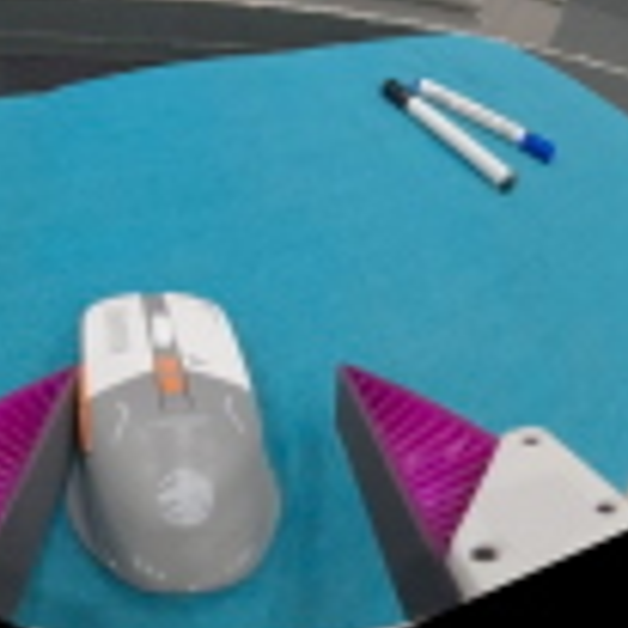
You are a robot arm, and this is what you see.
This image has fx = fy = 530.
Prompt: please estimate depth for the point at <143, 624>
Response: Depth: 148 millimetres.

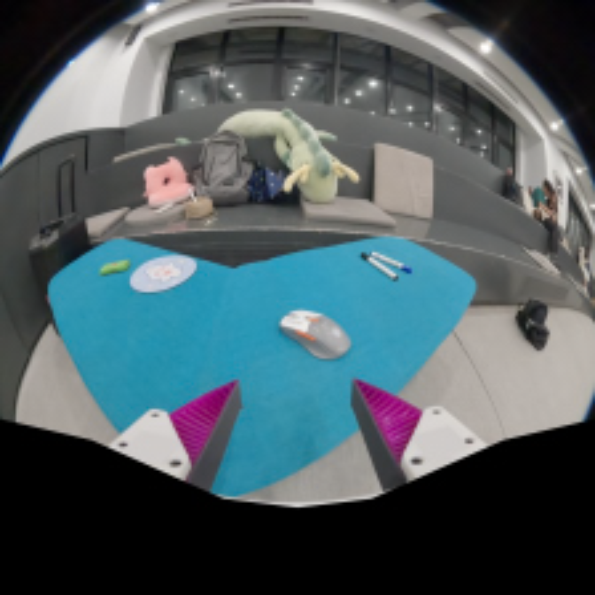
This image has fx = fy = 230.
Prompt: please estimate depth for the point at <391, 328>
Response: Depth: 440 millimetres.

